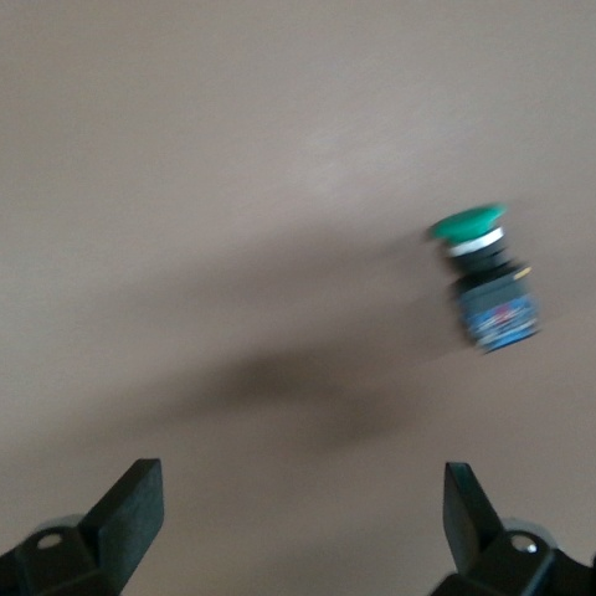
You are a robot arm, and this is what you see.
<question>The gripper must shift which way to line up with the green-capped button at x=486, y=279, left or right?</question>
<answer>Going by the photo, right.</answer>
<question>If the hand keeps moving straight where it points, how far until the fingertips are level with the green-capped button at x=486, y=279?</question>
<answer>Close to 0.12 m.</answer>
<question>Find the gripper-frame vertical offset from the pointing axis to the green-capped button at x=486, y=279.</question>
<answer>It's 0.06 m up.</answer>
